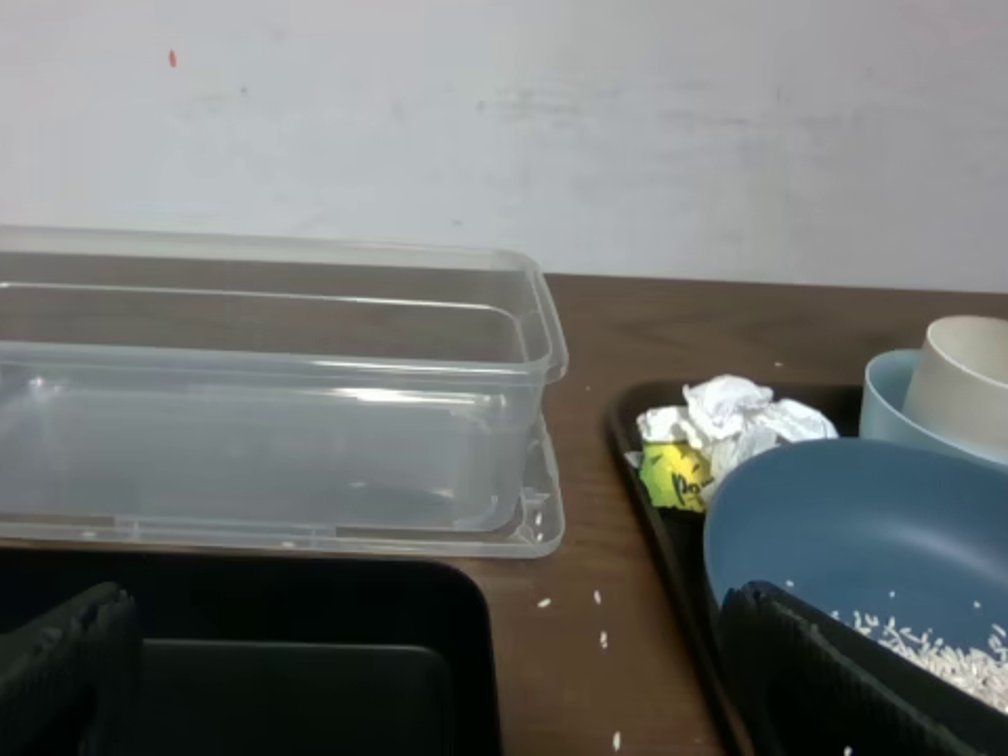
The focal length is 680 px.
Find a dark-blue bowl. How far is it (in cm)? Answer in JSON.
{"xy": [889, 528], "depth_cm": 32.2}
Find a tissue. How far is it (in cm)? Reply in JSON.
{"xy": [733, 423], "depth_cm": 36.8}
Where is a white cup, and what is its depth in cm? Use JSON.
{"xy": [1000, 395], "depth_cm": 31.0}
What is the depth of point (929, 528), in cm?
31.9
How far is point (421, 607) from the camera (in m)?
0.266
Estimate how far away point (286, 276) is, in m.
0.389
